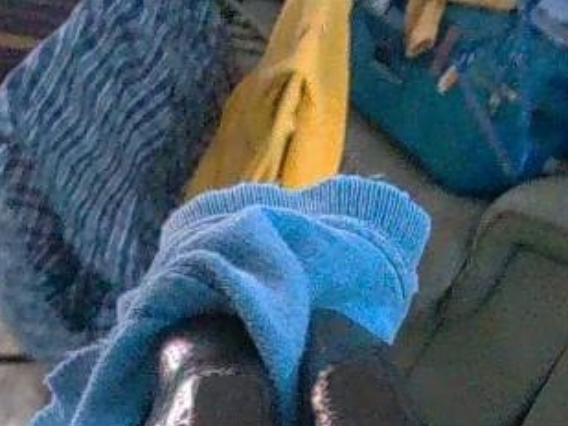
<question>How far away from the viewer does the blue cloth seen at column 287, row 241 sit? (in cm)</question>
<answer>9.7</answer>
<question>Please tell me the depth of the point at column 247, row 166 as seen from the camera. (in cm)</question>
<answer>65.2</answer>
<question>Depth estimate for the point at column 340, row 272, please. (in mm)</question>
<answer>99</answer>
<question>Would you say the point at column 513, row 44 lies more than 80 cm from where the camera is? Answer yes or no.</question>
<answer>Yes</answer>
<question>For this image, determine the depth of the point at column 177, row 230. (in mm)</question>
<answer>106</answer>
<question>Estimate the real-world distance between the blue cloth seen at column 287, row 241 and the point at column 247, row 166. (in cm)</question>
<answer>55.8</answer>
